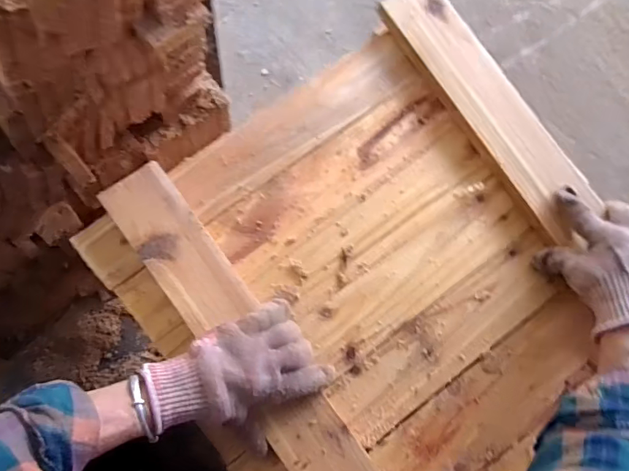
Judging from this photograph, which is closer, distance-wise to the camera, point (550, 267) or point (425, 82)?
point (550, 267)

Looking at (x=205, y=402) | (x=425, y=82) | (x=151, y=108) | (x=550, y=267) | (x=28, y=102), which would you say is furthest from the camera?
(x=151, y=108)

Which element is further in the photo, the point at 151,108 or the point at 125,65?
the point at 151,108

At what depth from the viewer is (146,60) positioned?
1.887ft

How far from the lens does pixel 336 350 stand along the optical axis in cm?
49.2

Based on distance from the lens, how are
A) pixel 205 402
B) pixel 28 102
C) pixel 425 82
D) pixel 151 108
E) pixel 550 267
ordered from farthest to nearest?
pixel 151 108 → pixel 425 82 → pixel 550 267 → pixel 28 102 → pixel 205 402

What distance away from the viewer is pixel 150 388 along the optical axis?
0.390m

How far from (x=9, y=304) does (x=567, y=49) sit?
1835mm

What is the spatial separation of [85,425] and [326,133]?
0.395 meters

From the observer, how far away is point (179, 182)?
20.80 inches

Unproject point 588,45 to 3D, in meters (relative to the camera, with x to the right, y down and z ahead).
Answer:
(0.909, -0.613, 1.799)

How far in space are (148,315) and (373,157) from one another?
304 millimetres

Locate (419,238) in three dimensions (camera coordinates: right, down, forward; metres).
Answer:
(0.114, 0.008, 0.546)

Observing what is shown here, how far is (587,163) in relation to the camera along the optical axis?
158.8 centimetres

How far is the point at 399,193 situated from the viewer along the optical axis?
1.834 feet

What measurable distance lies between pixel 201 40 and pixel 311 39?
1038mm

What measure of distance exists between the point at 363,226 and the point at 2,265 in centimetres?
51.5

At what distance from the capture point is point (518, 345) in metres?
0.516

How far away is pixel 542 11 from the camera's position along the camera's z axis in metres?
1.812

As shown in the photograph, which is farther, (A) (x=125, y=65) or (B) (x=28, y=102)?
(A) (x=125, y=65)

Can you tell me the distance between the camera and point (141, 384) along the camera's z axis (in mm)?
394

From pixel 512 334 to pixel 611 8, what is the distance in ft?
5.792

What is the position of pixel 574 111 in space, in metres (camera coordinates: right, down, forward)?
(0.839, -0.385, 1.711)
